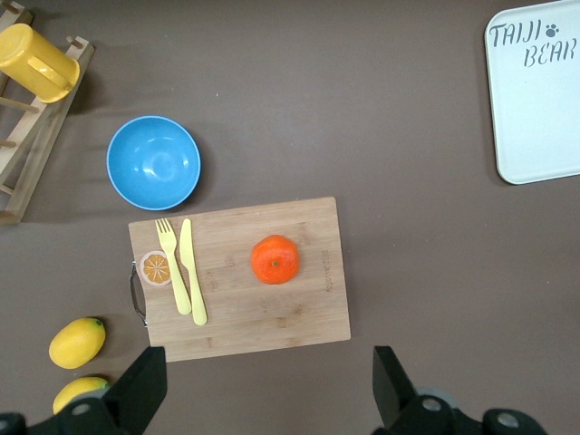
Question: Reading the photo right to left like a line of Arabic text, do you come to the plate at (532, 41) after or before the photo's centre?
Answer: before

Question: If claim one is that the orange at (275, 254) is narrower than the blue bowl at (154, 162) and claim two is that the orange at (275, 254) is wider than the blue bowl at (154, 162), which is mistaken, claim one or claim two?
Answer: claim two

